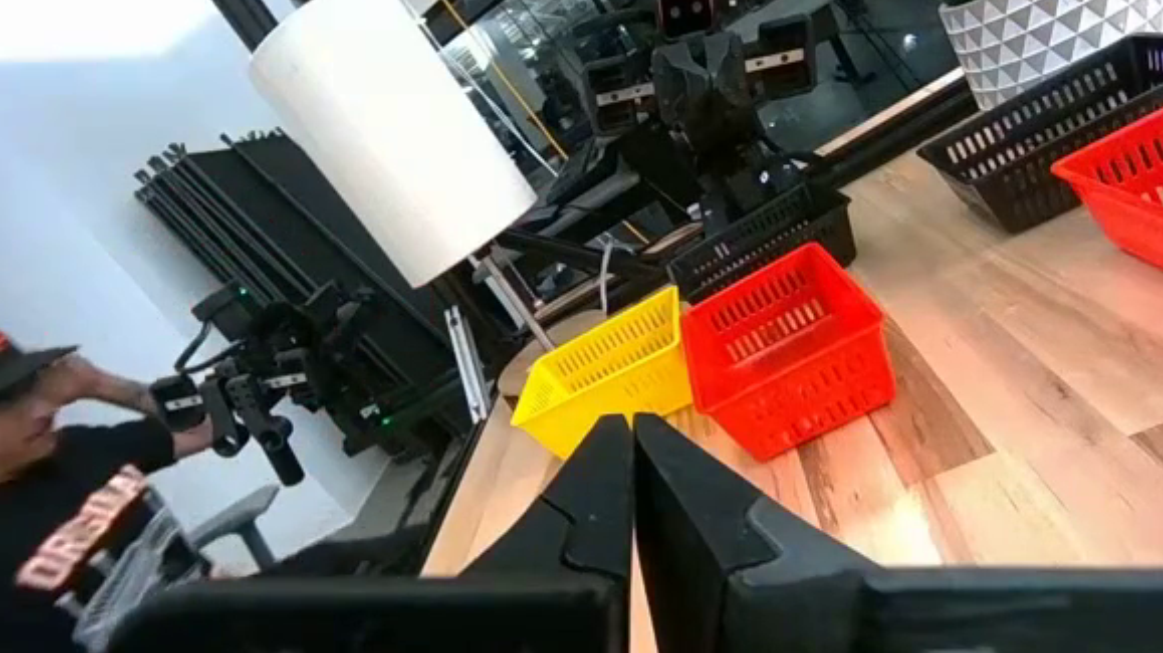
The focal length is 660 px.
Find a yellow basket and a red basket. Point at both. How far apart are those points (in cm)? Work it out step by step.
Yellow basket: at (561, 406), depth ≈ 50.0 cm
Red basket: at (784, 338), depth ≈ 49.3 cm
Offset in the image plane ≈ 17.6 cm
Depth offset = 50.0 − 49.3 = 0.7 cm
Distance = √(offset in the image plane² + depth offset²) = √(17.6² + 0.7²) = 17.6 cm
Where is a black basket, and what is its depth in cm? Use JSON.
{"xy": [993, 157], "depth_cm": 44.9}
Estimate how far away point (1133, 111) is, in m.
0.383
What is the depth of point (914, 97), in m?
0.751
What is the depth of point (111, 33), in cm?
277.3
